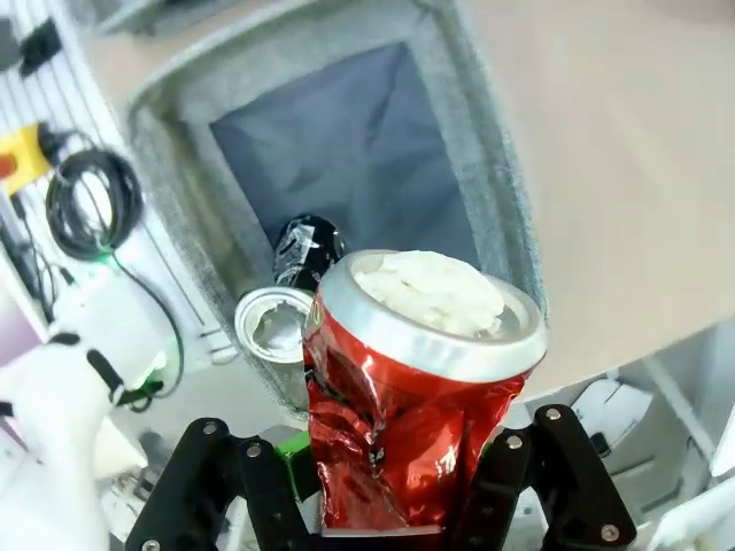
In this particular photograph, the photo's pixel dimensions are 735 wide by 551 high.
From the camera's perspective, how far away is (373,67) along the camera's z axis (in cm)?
27.1

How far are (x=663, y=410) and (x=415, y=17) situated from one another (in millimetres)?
2099

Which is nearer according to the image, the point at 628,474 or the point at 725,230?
the point at 725,230

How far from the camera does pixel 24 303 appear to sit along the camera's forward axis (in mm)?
484

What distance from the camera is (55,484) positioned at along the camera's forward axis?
27.5cm

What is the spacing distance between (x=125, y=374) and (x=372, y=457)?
1.495 feet

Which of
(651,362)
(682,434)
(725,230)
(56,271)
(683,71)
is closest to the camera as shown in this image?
(683,71)

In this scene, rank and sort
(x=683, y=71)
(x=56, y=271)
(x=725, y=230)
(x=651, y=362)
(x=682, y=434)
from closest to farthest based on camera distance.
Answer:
(x=683, y=71) → (x=725, y=230) → (x=56, y=271) → (x=651, y=362) → (x=682, y=434)

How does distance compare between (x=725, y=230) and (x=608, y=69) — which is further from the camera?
(x=725, y=230)

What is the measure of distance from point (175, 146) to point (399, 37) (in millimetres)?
176

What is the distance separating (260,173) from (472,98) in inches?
6.74

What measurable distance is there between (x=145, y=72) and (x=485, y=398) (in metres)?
0.346

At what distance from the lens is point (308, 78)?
276 mm

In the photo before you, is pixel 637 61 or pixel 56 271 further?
pixel 56 271

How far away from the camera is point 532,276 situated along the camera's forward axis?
0.274m

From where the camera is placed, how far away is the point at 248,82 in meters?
0.272

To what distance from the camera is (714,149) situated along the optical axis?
0.290m

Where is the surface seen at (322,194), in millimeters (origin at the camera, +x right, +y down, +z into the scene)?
(-36, -71, 322)

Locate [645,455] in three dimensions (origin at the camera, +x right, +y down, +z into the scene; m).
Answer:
(1.497, 0.924, 1.739)

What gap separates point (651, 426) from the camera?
5.362 feet

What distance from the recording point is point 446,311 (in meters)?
0.106

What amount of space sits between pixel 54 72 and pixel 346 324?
22.84 inches

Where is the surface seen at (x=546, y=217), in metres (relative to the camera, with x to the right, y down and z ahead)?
(0.154, -0.057, 0.333)
